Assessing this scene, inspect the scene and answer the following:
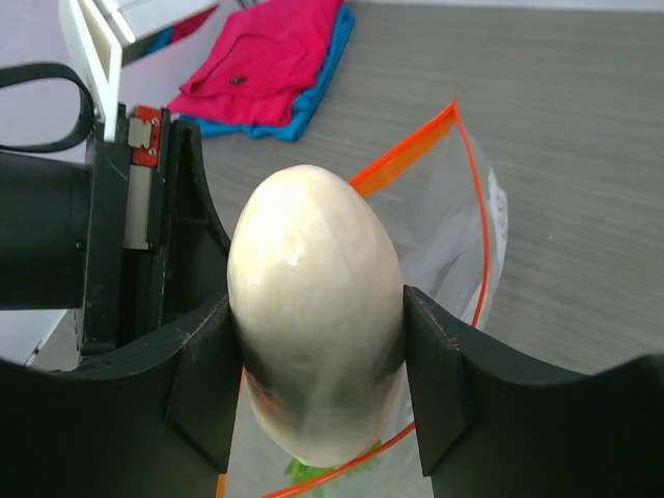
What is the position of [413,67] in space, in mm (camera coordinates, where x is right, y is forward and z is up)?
(97, 490, 219)

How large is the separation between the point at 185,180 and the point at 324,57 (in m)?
0.424

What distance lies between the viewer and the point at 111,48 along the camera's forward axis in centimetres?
13.4

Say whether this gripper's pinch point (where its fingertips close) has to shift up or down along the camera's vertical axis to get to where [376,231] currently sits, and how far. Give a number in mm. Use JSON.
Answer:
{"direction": "up", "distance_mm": 23}

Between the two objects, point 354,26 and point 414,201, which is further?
point 354,26

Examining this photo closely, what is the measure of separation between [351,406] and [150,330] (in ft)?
0.273

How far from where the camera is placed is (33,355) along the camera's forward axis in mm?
561

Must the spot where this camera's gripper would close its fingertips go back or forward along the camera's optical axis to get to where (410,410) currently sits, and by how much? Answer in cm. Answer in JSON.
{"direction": "forward", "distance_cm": 18.8}

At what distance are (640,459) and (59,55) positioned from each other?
2.156ft

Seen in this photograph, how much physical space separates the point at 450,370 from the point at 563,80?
0.428 m

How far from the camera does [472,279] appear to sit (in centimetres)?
36.3

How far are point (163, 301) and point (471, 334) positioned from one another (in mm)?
112

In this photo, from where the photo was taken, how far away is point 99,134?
0.130 metres

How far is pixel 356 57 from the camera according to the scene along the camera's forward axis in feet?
1.760

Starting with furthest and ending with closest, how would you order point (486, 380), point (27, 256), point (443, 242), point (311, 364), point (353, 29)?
point (353, 29), point (443, 242), point (27, 256), point (311, 364), point (486, 380)

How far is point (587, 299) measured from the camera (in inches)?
12.66

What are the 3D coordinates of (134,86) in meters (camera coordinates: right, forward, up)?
(-0.290, 0.586, 0.236)

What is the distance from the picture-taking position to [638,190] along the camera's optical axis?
0.338m

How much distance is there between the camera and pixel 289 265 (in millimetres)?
97

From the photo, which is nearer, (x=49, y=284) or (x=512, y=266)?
(x=49, y=284)

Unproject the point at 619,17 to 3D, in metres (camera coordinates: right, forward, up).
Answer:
(0.291, 0.409, 0.235)

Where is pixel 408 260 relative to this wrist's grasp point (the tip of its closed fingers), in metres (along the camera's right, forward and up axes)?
(0.075, 0.243, 0.006)

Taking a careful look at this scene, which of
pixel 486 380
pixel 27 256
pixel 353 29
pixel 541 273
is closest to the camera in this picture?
pixel 486 380

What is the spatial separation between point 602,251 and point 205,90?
0.521 meters

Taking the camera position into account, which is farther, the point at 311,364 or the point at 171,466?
the point at 311,364

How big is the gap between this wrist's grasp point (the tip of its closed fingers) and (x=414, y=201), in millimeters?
288

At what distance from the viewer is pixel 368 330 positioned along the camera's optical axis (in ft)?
0.353
